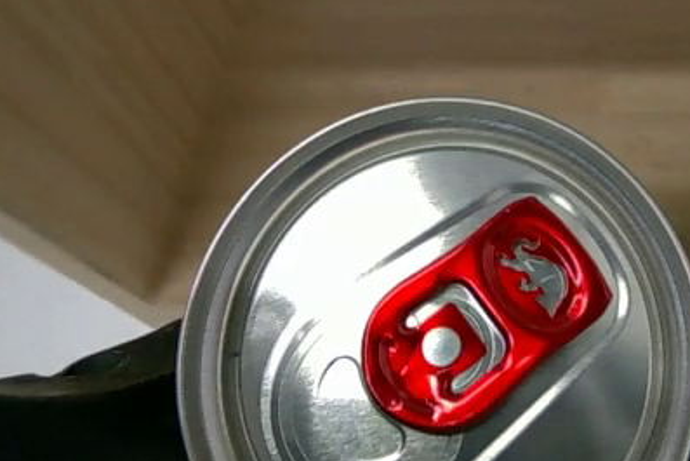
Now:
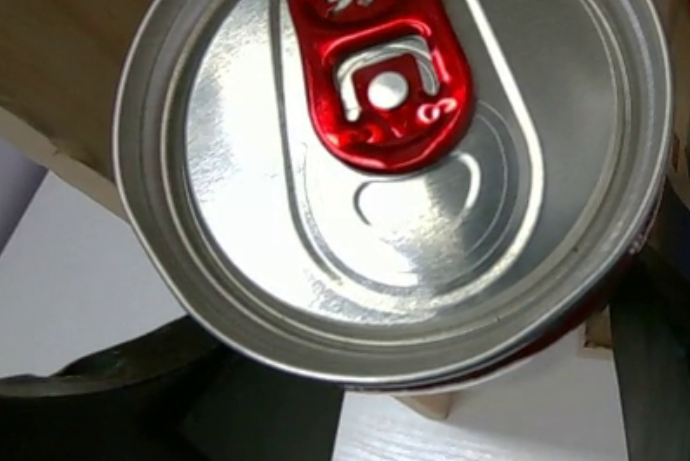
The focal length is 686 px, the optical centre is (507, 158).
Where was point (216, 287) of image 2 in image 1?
moved
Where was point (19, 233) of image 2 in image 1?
out of view
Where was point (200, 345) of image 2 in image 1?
on the gripper
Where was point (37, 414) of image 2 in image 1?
on the gripper
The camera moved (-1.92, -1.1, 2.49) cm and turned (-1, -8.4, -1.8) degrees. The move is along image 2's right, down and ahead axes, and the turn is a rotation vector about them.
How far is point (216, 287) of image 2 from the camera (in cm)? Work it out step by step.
Same point in image 1: it moved, so can't triangulate
Depth ≈ 8.1 cm
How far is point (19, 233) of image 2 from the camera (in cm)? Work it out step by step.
Same point in image 1: out of view, so can't triangulate
Depth ≈ 53.5 cm
